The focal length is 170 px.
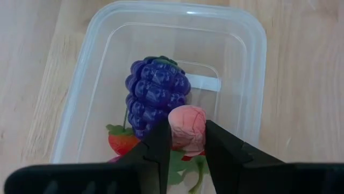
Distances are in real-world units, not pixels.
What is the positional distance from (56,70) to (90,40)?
0.291 ft

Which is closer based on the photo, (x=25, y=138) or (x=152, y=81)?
(x=152, y=81)

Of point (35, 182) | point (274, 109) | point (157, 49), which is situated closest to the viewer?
point (35, 182)

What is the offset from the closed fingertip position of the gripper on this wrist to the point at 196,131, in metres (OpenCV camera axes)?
(0.002, -0.001, -0.015)

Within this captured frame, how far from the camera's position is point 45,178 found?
3.5 cm

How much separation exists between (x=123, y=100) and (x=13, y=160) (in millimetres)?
130

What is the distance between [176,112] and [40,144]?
15.9cm

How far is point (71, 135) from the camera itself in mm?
118

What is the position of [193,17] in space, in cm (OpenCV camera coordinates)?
(1.4, -5.8, 12.4)

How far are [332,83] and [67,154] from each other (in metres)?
0.213

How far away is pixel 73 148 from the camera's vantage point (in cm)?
12.5

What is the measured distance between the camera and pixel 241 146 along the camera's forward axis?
70 mm

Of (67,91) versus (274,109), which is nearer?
(274,109)

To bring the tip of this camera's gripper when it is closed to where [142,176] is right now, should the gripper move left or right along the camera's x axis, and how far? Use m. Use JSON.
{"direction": "left", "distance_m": 0.017}

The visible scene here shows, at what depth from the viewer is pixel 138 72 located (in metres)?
0.117

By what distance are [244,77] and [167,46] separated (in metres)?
0.077

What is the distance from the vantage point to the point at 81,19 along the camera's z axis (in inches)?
7.61

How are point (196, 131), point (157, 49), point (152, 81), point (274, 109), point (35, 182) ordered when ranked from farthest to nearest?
1. point (157, 49)
2. point (274, 109)
3. point (152, 81)
4. point (196, 131)
5. point (35, 182)

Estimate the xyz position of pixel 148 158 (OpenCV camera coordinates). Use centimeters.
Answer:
(-0.9, 2.1, 6.1)

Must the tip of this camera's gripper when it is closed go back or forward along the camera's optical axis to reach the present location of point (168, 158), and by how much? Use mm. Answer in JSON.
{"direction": "back", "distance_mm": 27}

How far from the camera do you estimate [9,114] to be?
0.608 ft

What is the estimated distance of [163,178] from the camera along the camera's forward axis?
0.226ft

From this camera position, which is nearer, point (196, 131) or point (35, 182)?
point (35, 182)

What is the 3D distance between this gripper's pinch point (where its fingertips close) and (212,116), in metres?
0.049

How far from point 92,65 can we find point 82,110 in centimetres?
3.4

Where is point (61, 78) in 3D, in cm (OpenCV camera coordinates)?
(-12.0, -2.1, 18.3)

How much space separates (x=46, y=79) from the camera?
0.186 m
